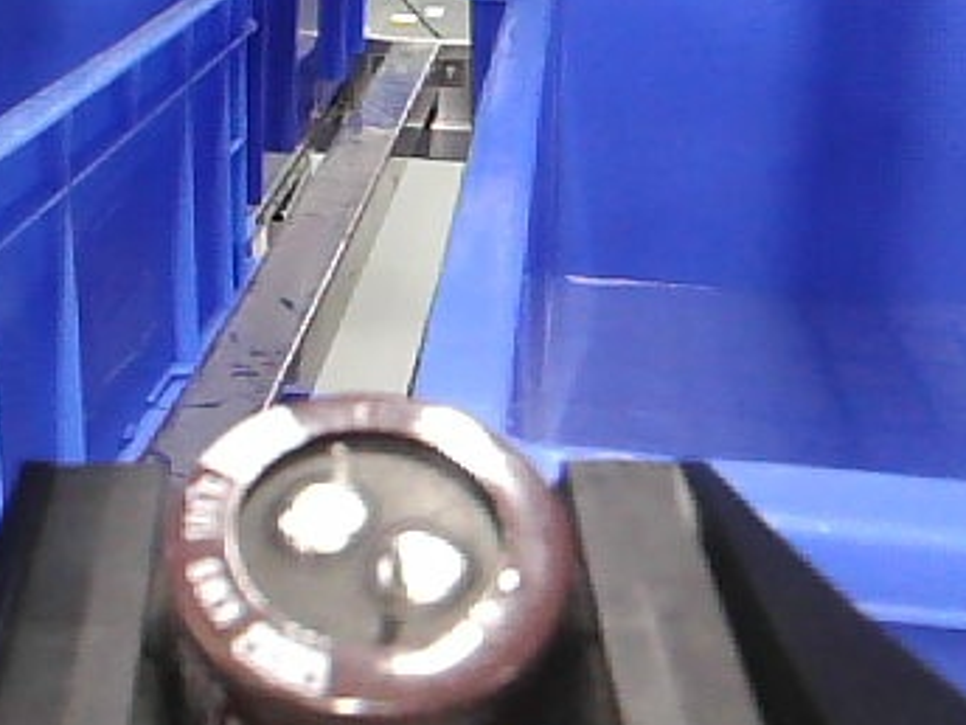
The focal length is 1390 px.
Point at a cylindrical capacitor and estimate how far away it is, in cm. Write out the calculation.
Pixel: (372, 560)
Opposite edges: (181, 651), (546, 651)
Apparent size = 546 - 181 = 365 px
True size ≈ 2.4 cm
Distance = focal length · true size / apparent size = 1390 · 2.4 / 365 = 9.1 cm
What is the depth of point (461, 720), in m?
0.088
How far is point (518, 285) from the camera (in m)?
0.283
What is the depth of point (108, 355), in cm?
50.5
